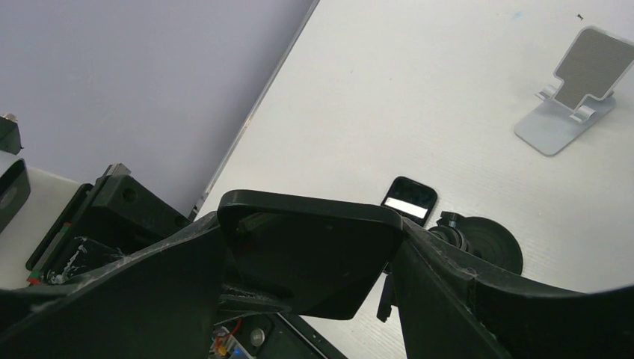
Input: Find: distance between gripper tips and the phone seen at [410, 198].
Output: ~0.398 m
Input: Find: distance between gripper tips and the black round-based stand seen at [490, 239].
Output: ~0.383 m
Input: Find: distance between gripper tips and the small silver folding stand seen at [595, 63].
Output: ~0.423 m
